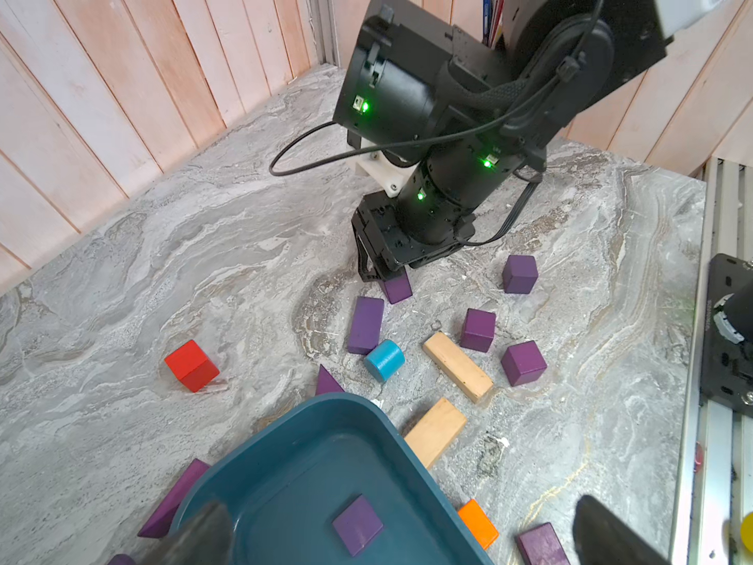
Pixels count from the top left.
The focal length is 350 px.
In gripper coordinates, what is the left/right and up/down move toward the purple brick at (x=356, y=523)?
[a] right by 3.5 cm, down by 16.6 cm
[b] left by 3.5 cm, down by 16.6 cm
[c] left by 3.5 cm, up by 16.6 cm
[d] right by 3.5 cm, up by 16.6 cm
[b]

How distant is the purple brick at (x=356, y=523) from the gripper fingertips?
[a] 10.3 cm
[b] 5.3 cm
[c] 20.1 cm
[c]

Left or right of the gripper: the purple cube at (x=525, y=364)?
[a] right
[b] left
[a]

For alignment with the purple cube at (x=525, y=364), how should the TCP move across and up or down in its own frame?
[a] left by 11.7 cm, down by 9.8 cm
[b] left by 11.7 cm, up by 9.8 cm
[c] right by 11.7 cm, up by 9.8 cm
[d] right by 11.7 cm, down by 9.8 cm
[d]

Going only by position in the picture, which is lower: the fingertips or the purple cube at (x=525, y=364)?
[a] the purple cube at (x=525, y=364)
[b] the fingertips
[b]

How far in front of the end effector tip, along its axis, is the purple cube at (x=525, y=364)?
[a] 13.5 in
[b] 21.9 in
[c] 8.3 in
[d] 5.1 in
[c]

